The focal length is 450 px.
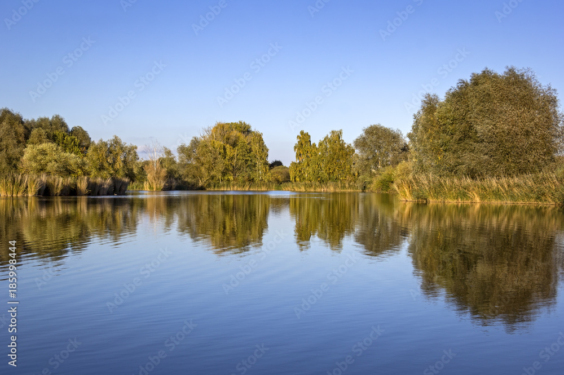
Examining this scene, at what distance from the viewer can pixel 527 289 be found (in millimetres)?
8141

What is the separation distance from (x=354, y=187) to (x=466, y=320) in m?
70.3

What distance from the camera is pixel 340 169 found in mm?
77500

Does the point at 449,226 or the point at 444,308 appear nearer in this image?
the point at 444,308

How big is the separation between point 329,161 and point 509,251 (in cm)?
6504

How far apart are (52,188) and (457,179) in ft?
124

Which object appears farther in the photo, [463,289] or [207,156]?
[207,156]

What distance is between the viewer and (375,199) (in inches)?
1911

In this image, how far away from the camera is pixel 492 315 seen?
6617 mm

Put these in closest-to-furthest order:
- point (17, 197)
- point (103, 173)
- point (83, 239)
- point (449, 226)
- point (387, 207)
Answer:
point (83, 239) < point (449, 226) < point (387, 207) < point (17, 197) < point (103, 173)

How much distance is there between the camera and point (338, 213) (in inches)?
1013

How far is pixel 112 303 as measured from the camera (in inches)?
281

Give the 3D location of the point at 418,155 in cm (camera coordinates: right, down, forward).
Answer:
(1409, -334, 4631)

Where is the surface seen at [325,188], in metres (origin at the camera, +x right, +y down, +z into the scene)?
(7.38, 0.14, 75.94)

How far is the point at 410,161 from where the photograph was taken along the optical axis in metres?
51.0

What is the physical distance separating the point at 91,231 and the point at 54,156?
3400cm

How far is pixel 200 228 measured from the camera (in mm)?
17297

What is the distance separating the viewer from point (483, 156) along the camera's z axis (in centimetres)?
3706

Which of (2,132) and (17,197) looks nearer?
(17,197)

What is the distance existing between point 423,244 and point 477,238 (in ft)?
8.28

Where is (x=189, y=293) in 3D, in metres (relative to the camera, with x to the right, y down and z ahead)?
(-1.60, 1.84, 7.79)

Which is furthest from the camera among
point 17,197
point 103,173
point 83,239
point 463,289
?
point 103,173

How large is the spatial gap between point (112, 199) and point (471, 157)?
3171 centimetres
